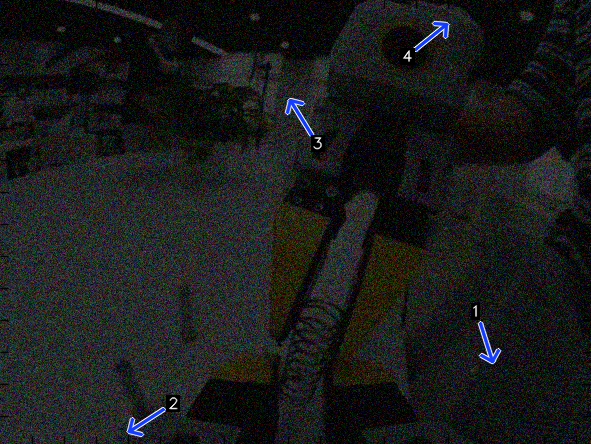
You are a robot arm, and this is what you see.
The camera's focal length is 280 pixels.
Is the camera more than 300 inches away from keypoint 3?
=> no
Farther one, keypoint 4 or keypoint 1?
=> Keypoint 1 is further.
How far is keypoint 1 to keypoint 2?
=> I'd say 11.7 inches.
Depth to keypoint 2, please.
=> The depth is 5.0 inches.
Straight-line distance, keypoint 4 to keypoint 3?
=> Around 189.7 inches, point to point.
